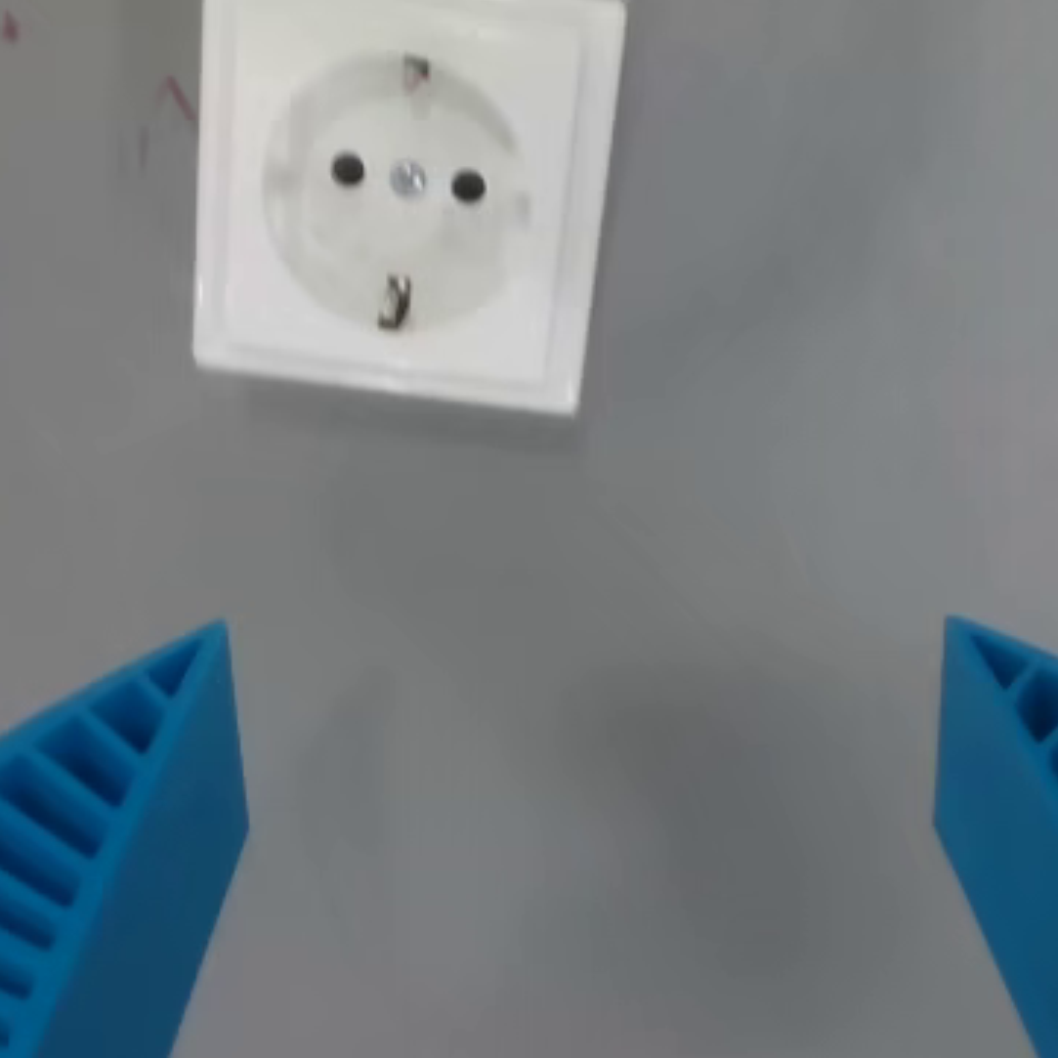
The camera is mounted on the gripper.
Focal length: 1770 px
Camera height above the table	32 centimeters
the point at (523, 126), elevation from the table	5 centimeters
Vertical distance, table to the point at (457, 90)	4 centimeters
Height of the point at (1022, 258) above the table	0 centimeters
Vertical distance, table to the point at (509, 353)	5 centimeters
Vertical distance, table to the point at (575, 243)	5 centimeters
